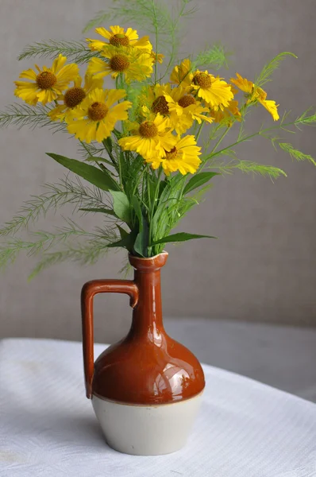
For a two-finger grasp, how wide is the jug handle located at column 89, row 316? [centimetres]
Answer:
5.3 cm.
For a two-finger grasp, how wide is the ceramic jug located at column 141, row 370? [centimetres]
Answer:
11.4 cm.
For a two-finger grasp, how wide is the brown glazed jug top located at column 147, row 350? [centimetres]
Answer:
9.3 cm.
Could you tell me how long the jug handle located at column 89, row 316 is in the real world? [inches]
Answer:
4.8 in.
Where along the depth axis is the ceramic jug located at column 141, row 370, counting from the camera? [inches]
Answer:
39.9 in.
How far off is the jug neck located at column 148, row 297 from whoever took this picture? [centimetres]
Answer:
104.2 cm.
